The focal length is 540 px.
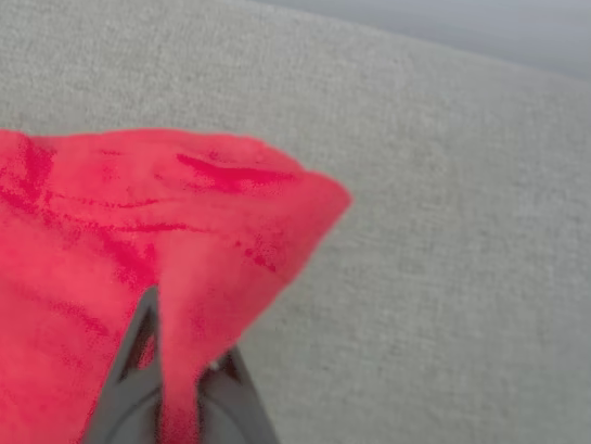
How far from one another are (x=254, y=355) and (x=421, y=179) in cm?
10.8

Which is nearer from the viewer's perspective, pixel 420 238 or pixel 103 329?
pixel 103 329

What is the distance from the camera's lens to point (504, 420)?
8.79 inches

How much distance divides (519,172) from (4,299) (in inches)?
9.04

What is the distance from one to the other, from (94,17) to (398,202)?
0.553ft

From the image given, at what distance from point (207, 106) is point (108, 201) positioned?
7.3 centimetres

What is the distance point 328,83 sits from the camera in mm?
266

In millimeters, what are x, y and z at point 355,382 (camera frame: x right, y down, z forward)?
(22, 61, 208)

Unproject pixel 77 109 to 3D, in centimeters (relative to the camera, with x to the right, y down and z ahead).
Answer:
(-9.8, -5.3, 23.1)

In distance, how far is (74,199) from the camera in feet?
0.657

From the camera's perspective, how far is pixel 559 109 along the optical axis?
29.5 cm

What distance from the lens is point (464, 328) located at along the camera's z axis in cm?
23.0

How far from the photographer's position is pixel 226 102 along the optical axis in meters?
0.251

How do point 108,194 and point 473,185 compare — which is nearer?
point 108,194

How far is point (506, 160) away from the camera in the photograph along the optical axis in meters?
0.268

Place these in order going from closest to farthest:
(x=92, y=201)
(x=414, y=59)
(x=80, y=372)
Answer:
1. (x=80, y=372)
2. (x=92, y=201)
3. (x=414, y=59)

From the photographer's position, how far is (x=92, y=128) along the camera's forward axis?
0.753 feet

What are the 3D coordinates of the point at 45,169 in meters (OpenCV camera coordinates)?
(-0.102, -0.023, 0.204)

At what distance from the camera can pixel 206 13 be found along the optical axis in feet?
0.888

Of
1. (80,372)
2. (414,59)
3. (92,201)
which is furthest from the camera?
(414,59)

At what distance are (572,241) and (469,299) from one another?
6.0 centimetres

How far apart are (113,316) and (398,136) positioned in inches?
5.93
